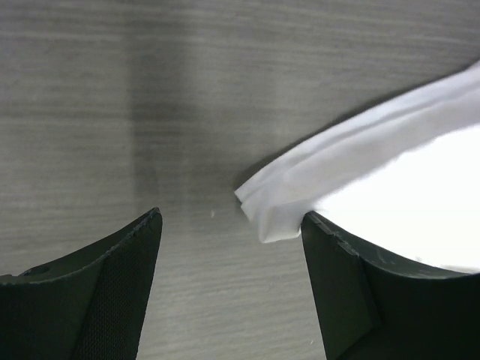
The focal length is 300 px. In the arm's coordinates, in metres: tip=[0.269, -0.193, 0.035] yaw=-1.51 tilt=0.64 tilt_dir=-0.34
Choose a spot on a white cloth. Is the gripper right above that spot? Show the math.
White cloth: pixel (391, 174)
Where the gripper would land: (223, 202)
Error right in the picture: about 0.102 m
Error up in the picture: about 0.014 m
Picture right, in the arm's axes = (cos(yaw), sin(yaw)) = (cos(-1.51), sin(-1.51)) = (0.061, -0.998)
Picture up, in the arm's axes = (-sin(yaw), cos(yaw)) = (0.998, 0.061)
Move = error right * picture right + error up * picture up = 0.102 * (0.061, -0.998) + 0.014 * (0.998, 0.061) = (0.020, -0.101) m
Target = tip + move = (0.269, -0.193) + (0.020, -0.101) = (0.289, -0.294) m
Distance to move = sqrt(0.020^2 + (-0.101)^2) = 0.103 m
Lined up (within 0.02 m)? 0.103 >= 0.02, so no
